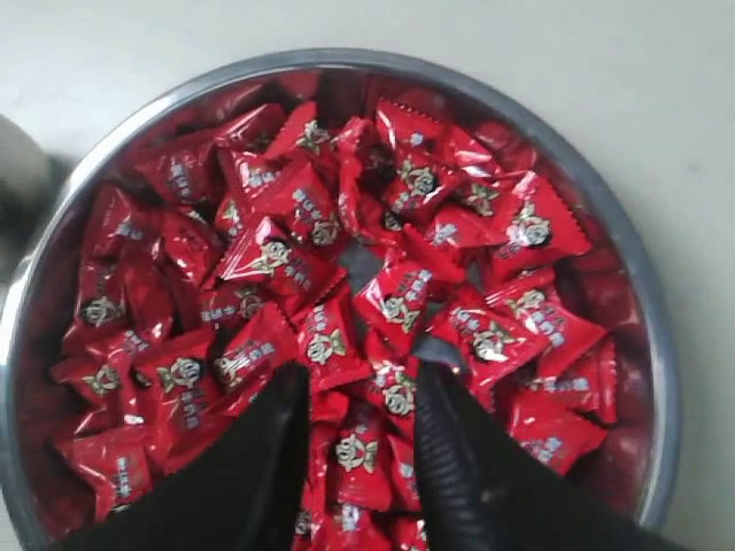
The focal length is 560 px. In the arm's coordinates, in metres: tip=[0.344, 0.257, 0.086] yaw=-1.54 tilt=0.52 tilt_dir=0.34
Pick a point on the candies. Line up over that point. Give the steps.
Candies: pixel (362, 449)
Where the gripper would land: (399, 372)
Offset right in the picture: about -0.013 m
Offset up in the picture: about -0.027 m
Picture right, in the arm's axes = (cos(yaw), sin(yaw)) = (cos(-1.54), sin(-1.54)) = (0.031, -1.000)
Picture up, in the arm's axes = (-sin(yaw), cos(yaw)) = (1.000, 0.031)
Move = offset right * picture right + offset up * picture up = -0.013 * (0.031, -1.000) + (-0.027) * (1.000, 0.031) = (-0.027, 0.012) m
Goal = tip + move = (0.344, 0.257) + (-0.027, 0.012) = (0.317, 0.269) m
Distance to move = sqrt((-0.027)^2 + 0.012^2) = 0.030 m
Already lined up (within 0.02 m)? 0.030 >= 0.02, so no
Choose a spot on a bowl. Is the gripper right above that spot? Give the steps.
Bowl: pixel (657, 346)
Where the gripper would land: (399, 372)
Offset right in the picture: about 0.083 m
Offset up in the picture: about 0.012 m
Picture right, in the arm's axes = (cos(yaw), sin(yaw)) = (cos(-1.54), sin(-1.54)) = (0.031, -1.000)
Picture up, in the arm's axes = (-sin(yaw), cos(yaw)) = (1.000, 0.031)
Move = offset right * picture right + offset up * picture up = 0.083 * (0.031, -1.000) + 0.012 * (1.000, 0.031) = (0.015, -0.083) m
Goal = tip + move = (0.344, 0.257) + (0.015, -0.083) = (0.359, 0.174) m
Distance to move = sqrt(0.015^2 + (-0.083)^2) = 0.084 m
Lined up (within 0.02 m)? 0.084 >= 0.02, so no
